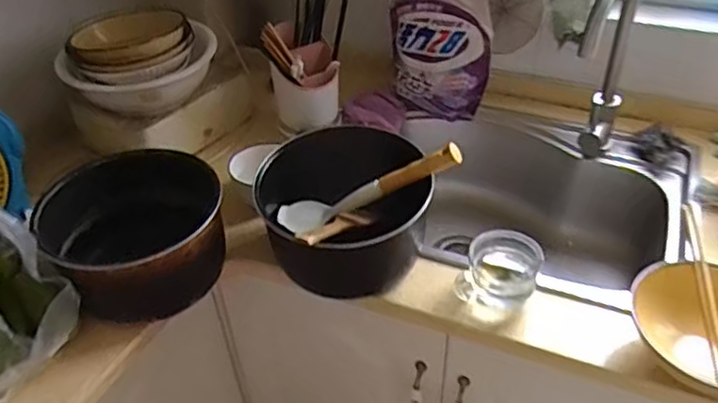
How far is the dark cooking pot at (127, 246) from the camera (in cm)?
86.2
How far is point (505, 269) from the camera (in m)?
0.765
